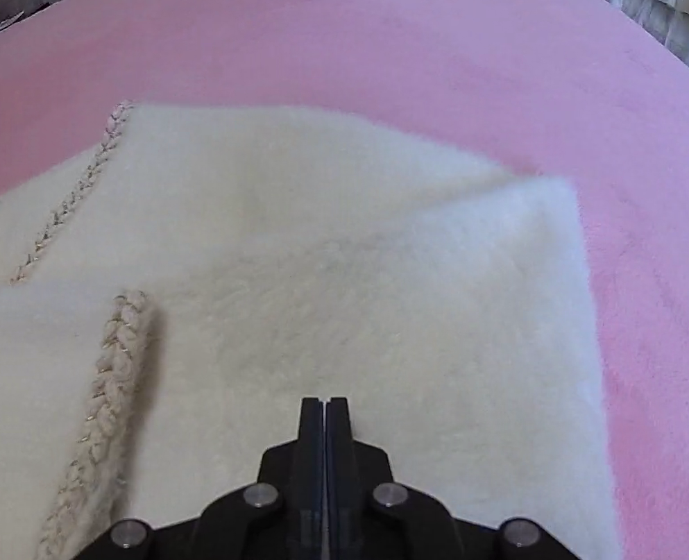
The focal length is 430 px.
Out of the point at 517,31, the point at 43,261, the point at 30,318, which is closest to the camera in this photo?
the point at 30,318

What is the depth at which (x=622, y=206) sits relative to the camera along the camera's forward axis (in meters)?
0.18

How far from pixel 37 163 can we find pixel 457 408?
34.7 cm

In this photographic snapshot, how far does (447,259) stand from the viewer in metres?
0.16

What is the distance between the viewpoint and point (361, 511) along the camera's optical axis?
2.95 inches

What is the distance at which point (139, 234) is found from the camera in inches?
7.50

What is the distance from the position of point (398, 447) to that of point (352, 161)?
0.13 metres

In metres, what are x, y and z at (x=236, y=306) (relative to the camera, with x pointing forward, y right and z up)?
(0.155, -0.040, -0.010)

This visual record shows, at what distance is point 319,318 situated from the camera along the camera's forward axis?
0.15 meters

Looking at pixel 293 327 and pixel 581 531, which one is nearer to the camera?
pixel 581 531

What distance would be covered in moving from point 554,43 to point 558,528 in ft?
1.20

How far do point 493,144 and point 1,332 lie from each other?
0.27 metres

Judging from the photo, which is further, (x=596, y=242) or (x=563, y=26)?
(x=563, y=26)

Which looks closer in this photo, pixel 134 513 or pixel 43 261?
pixel 134 513

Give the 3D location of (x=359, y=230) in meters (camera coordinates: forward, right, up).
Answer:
(0.171, 0.006, 0.020)

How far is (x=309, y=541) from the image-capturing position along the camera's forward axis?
0.219 ft

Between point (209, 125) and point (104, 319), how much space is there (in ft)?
0.43

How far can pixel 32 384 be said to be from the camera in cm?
13.8

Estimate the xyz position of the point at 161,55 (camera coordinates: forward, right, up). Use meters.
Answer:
(0.356, -0.181, 0.228)

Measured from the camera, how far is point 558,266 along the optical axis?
0.15 meters

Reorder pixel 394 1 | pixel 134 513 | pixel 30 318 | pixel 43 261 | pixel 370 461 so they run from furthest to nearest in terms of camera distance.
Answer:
pixel 394 1 > pixel 43 261 > pixel 30 318 > pixel 134 513 > pixel 370 461

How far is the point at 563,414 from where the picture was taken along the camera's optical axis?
0.388 feet
